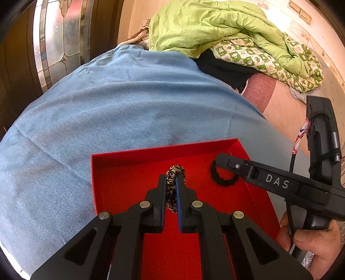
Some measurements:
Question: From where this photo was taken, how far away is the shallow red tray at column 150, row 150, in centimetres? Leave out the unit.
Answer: 16.3

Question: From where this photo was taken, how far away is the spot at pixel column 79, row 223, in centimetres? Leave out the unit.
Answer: 10.6

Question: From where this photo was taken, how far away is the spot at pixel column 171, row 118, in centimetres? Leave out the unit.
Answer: 24.6

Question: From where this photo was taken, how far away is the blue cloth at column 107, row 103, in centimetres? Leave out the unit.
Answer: 22.1

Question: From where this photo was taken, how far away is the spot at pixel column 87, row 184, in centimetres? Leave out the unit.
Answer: 13.9

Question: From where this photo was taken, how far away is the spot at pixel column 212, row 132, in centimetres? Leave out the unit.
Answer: 26.9

